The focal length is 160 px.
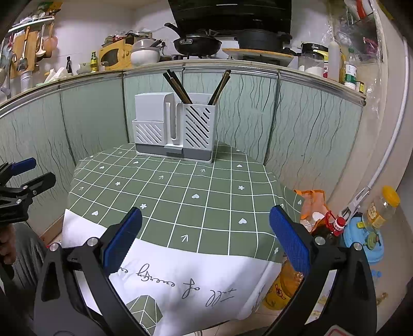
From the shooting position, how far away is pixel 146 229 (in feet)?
0.812

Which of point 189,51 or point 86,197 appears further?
point 189,51

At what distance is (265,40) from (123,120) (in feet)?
3.330

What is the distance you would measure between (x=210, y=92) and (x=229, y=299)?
0.745m

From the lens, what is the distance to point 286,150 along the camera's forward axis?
25.88 inches

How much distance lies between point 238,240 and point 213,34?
41.96 inches

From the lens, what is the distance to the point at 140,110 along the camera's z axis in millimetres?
418

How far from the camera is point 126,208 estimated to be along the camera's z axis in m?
0.282

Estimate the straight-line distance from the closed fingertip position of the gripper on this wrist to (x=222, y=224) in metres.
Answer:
0.158

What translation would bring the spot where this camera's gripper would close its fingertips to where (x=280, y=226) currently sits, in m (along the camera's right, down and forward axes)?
(0.050, 0.004, -0.037)

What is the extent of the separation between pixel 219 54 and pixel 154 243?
4.266 ft

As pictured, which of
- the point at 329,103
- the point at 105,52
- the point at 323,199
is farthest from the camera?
the point at 105,52

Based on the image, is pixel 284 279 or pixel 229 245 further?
pixel 284 279

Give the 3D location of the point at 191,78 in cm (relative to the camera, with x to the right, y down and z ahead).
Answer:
(-6.2, -41.6, 68.0)

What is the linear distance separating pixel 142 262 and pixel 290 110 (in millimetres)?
698

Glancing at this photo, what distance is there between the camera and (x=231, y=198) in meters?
0.329

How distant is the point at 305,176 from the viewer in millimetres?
671

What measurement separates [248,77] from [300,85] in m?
0.227

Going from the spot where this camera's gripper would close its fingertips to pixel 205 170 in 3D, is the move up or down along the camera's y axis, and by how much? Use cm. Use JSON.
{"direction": "up", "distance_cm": 2.5}

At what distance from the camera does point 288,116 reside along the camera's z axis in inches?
23.02

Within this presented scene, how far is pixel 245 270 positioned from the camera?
20.2cm

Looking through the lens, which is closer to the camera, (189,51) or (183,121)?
(183,121)

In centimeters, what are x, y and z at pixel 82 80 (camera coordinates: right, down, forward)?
(-64.2, -44.4, 56.1)

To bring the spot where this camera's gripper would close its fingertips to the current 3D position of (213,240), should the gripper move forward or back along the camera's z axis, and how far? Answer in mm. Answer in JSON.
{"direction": "forward", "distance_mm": 110}

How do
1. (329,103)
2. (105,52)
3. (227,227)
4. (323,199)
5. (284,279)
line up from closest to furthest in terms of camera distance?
(227,227) < (284,279) < (329,103) < (323,199) < (105,52)

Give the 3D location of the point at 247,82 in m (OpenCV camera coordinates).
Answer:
(0.182, -0.355, 0.599)

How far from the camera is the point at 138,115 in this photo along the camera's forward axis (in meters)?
0.427
